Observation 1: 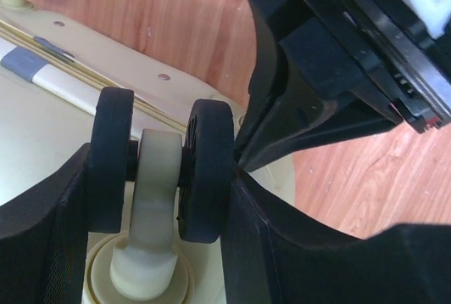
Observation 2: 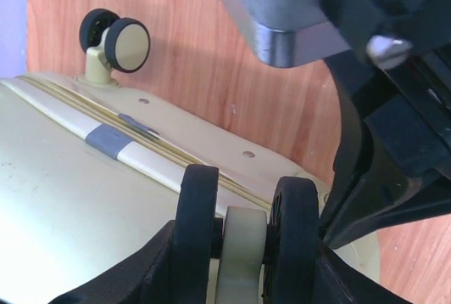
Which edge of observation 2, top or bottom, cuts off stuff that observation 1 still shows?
Bottom
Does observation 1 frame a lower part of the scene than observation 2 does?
Yes
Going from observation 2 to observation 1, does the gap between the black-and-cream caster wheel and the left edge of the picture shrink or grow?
Shrink
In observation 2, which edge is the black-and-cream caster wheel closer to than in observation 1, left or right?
Right
